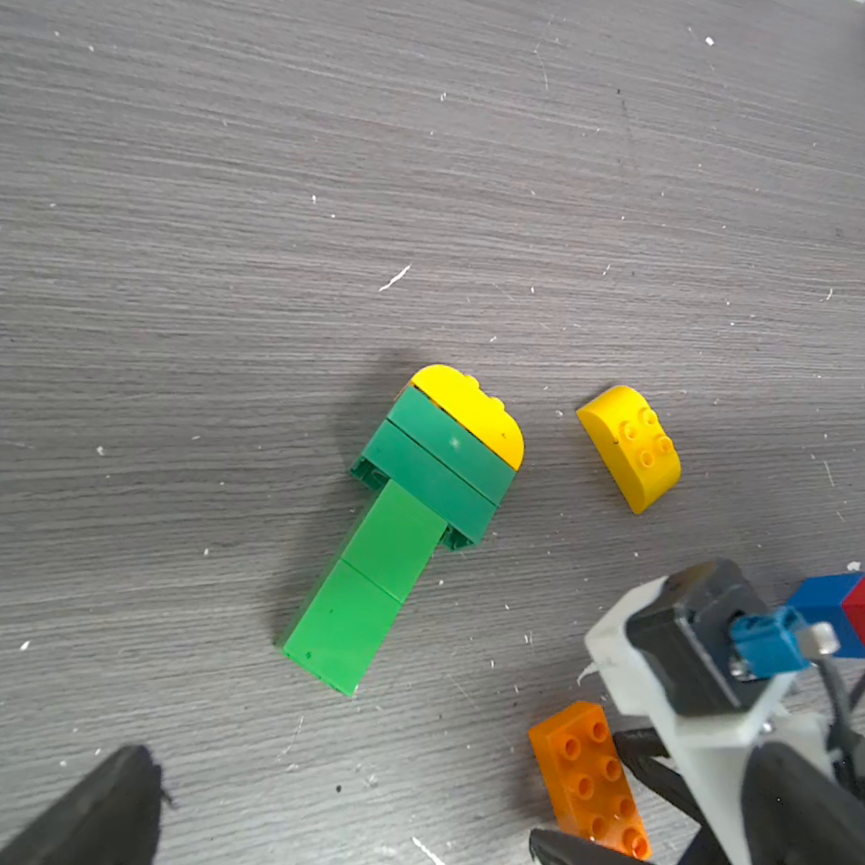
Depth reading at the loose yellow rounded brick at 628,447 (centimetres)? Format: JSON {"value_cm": 32.4}
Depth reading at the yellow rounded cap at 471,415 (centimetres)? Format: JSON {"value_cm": 28.2}
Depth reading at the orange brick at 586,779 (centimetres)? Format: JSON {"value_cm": 26.5}
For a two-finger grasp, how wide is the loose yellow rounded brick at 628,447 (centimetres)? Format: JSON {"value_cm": 3.8}
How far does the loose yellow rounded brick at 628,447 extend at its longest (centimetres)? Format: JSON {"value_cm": 6.0}
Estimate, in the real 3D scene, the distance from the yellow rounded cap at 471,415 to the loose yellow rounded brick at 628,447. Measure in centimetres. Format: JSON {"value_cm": 9.6}
